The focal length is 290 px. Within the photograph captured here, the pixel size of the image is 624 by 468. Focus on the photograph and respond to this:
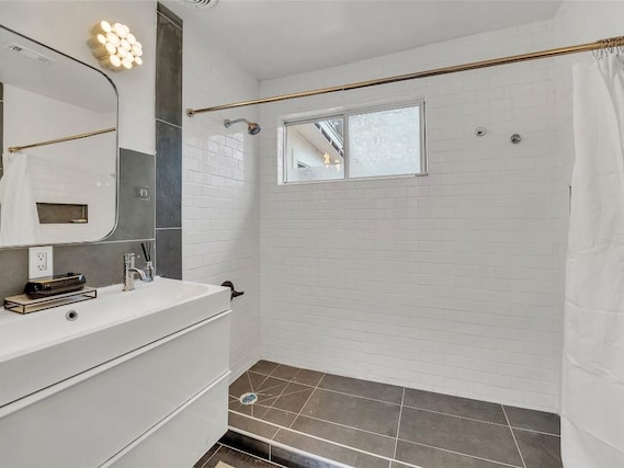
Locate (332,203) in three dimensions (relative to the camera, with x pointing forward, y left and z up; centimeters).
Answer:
(246, -18, 26)

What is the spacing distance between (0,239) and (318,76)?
7.72 ft

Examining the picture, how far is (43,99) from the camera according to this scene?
3.99ft

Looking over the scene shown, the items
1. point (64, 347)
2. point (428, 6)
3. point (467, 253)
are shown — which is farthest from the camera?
point (467, 253)

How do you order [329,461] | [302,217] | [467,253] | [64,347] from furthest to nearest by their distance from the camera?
[302,217], [467,253], [329,461], [64,347]

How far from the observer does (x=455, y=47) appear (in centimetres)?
213

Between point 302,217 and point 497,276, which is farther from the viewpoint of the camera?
point 302,217

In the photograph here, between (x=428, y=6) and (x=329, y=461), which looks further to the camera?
(x=428, y=6)

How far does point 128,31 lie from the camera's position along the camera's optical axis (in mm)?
1487

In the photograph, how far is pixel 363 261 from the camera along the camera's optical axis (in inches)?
93.8

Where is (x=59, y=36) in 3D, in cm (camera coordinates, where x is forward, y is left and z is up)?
(127, 112, 87)

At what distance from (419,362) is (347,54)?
247 cm

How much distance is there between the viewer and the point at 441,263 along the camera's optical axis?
2.18 m

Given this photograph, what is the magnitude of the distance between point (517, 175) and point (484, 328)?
3.57 ft

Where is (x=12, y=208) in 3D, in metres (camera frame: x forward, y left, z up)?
(1.12, 1.16, 0.10)

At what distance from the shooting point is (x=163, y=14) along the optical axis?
174cm

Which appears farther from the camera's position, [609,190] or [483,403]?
[483,403]

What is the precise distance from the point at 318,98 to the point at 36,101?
1.89 metres

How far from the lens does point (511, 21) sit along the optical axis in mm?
1942

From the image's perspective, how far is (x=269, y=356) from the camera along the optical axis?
2690 mm

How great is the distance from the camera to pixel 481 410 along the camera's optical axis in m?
1.98

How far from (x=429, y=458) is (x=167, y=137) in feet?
7.77

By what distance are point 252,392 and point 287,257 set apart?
1.10 metres
